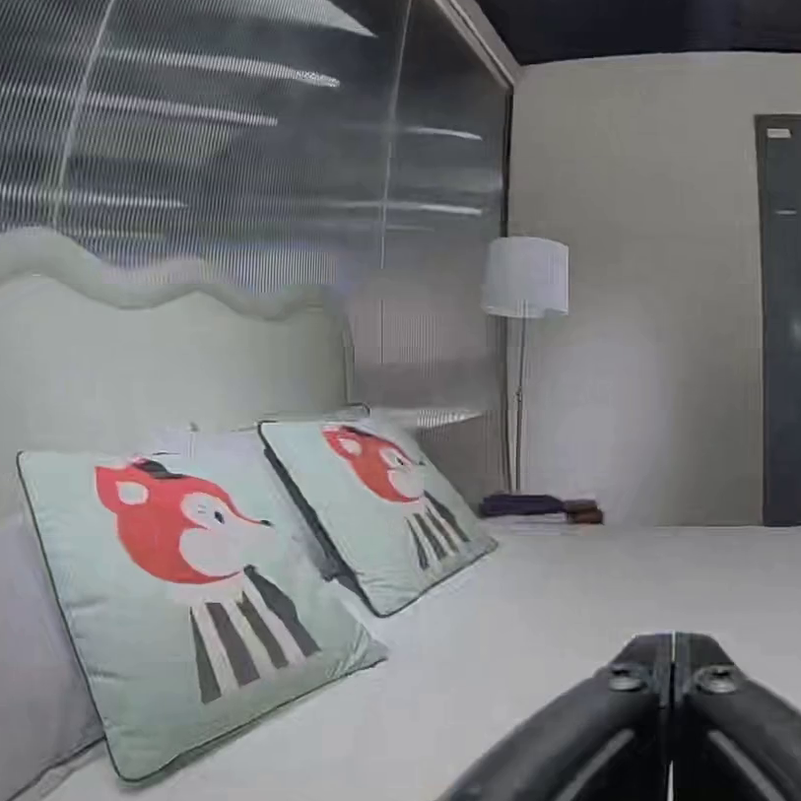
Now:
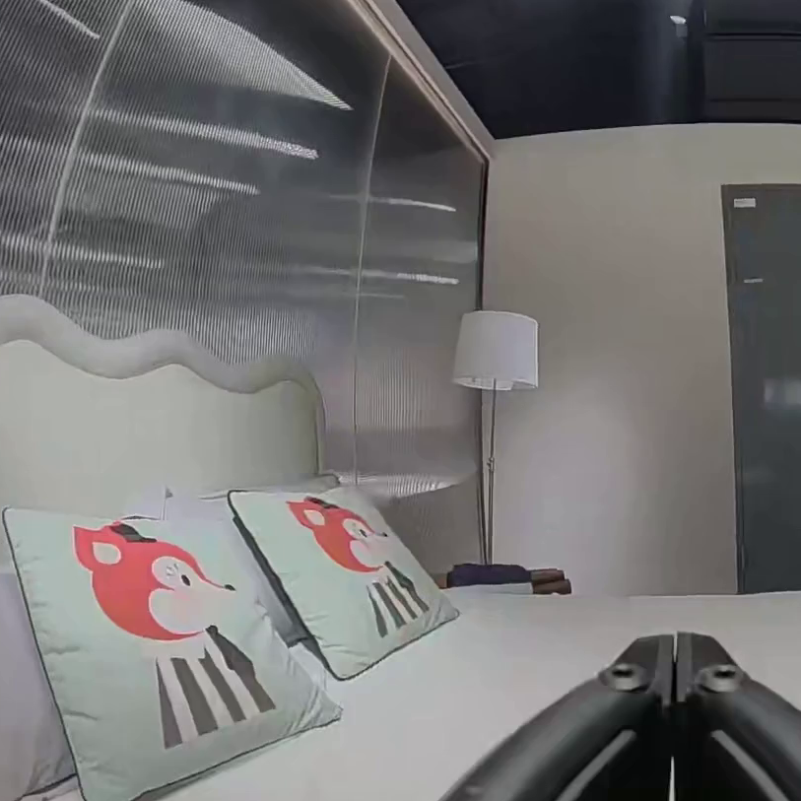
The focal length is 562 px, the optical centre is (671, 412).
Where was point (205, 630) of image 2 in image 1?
[241, 569]
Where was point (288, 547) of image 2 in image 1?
[323, 478]
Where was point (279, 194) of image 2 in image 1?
[300, 126]
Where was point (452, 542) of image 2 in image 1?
[481, 472]
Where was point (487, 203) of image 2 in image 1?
[512, 131]
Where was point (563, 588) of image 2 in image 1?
[595, 518]
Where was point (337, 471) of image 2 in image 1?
[365, 401]
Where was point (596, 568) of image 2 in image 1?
[627, 498]
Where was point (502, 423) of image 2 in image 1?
[531, 352]
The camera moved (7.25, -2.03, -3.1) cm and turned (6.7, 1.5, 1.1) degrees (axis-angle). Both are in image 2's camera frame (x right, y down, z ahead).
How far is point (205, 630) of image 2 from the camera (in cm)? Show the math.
In image 1: (241, 569)
Lens distortion: too large to triangulate
Estimated depth ≈ 52.3 cm
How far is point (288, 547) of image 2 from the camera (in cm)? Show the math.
In image 1: (323, 478)
Lens distortion: too large to triangulate
Estimated depth ≈ 85.1 cm
